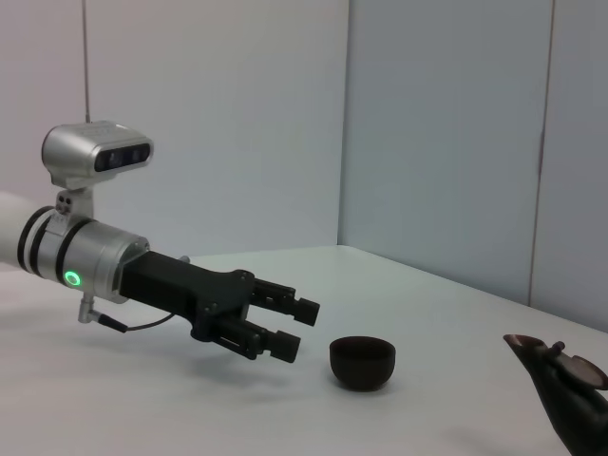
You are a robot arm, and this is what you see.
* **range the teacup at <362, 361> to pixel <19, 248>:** 10.3 inches
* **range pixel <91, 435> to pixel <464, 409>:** 9.9 inches
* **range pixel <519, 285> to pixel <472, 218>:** 4.2 inches
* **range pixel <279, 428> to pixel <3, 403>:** 7.5 inches
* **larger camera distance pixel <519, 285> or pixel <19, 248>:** pixel <519, 285>
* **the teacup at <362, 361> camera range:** 16.4 inches
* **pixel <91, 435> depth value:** 14.1 inches
